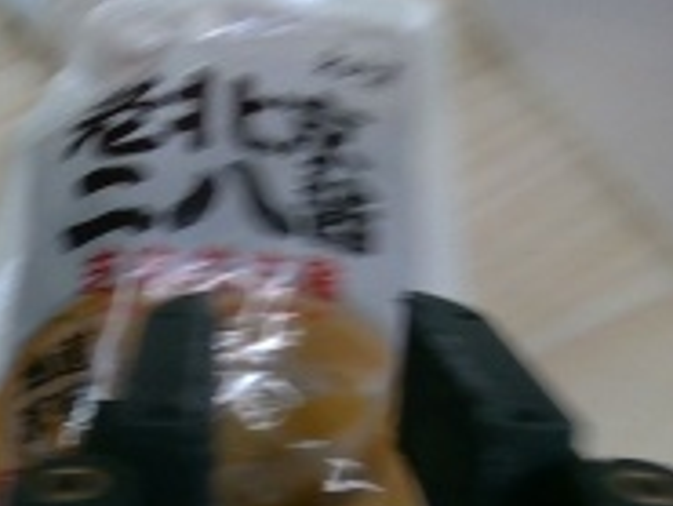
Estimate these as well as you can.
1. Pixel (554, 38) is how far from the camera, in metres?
0.181
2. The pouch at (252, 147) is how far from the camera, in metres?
0.151
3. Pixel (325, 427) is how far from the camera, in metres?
0.125
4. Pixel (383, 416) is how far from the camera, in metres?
0.124
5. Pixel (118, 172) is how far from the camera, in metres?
0.146
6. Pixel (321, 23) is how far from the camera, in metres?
0.170
